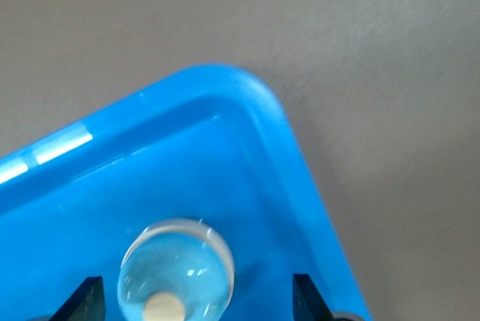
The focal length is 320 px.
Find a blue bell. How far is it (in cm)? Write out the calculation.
Location: (175, 290)
Edges: (117, 282), (233, 282)
Apparent span = 233 - 117 = 116 px
Physical span ≈ 6.2 cm
Depth = focal length × physical span / apparent span = 320 × 6.2 / 116 = 17.1 cm
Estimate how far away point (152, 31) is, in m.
0.176
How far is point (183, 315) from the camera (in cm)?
15.7
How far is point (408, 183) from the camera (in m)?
0.179
